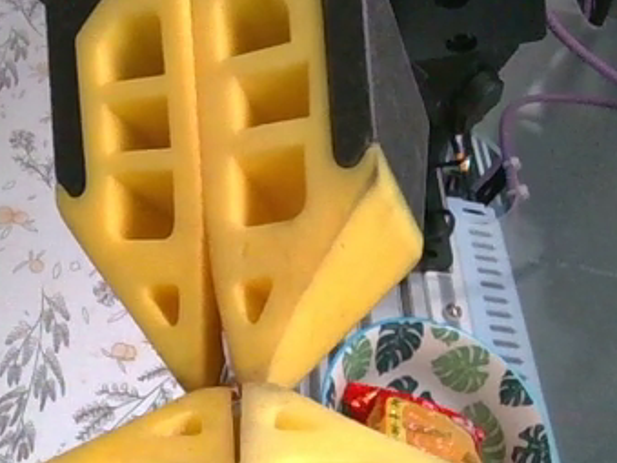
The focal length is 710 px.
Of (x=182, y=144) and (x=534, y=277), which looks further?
(x=534, y=277)

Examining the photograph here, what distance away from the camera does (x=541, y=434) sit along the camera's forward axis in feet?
1.279

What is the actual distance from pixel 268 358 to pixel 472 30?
0.085 m

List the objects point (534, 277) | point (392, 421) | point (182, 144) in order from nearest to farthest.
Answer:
point (182, 144) < point (392, 421) < point (534, 277)

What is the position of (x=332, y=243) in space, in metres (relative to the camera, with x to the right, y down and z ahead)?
(0.003, 0.001, 0.095)

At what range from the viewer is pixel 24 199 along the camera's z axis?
0.438 m

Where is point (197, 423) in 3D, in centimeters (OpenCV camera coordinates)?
(-1.3, 2.2, 8.3)

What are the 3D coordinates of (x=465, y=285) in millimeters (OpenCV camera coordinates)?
(105, 35, 503)

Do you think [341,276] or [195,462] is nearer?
[195,462]

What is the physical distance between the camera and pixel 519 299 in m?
0.510

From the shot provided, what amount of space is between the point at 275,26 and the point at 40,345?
33.6 centimetres

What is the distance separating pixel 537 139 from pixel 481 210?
115mm

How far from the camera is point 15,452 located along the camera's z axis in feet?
1.161

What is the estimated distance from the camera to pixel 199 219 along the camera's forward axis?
0.326 ft

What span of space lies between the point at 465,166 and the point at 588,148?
13.7cm

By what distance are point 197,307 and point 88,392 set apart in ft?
1.019

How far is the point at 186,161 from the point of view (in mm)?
99

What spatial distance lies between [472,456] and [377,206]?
12.39 inches

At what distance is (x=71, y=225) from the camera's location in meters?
0.106

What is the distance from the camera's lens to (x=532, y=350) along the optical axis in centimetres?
48.8

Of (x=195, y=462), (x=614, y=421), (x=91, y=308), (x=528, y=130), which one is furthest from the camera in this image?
(x=528, y=130)

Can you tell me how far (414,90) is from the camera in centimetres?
12.7

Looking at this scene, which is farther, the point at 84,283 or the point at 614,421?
the point at 614,421
